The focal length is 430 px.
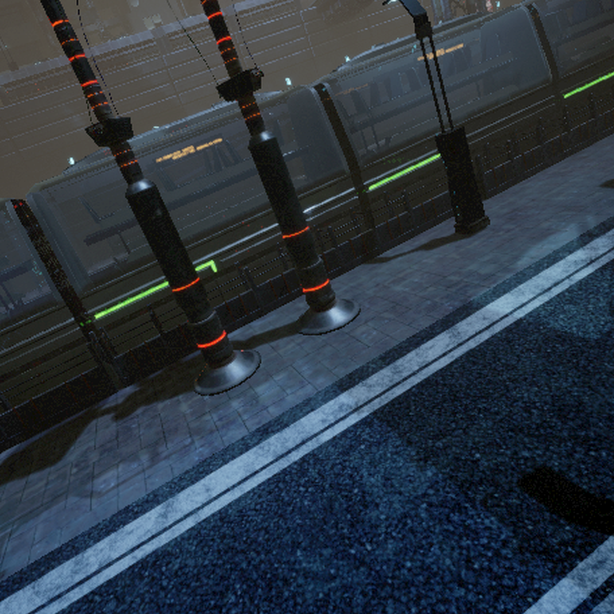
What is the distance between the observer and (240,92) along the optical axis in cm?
731

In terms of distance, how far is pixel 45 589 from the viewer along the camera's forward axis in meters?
5.32

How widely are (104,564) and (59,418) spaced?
194 inches

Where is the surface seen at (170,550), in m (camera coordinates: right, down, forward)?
(-1.63, 2.84, 5.22)

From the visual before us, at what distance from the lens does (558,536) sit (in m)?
3.98

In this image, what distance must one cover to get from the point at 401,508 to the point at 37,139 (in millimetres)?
33727

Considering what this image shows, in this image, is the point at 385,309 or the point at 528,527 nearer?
the point at 528,527

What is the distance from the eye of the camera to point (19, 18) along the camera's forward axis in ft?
110

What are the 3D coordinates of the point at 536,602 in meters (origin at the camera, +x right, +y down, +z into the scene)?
(1.75, 2.25, 3.61)

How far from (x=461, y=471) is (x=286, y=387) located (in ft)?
10.9

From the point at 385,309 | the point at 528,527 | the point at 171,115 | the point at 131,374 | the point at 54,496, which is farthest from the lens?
the point at 171,115

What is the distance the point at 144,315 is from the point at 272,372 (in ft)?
15.2

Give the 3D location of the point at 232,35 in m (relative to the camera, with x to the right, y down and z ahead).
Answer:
(-5.87, -21.20, 31.79)

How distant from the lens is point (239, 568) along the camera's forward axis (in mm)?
4701

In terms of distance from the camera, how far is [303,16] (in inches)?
1327

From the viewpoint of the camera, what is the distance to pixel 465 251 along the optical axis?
9.96 metres

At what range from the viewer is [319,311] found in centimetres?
902

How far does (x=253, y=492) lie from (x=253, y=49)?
3570cm

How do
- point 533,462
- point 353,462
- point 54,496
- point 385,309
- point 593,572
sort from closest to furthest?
point 593,572
point 533,462
point 353,462
point 54,496
point 385,309

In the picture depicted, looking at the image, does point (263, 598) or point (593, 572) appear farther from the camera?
point (263, 598)

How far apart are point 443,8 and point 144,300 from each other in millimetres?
25043

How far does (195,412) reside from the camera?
25.4ft

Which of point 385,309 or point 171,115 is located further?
point 171,115
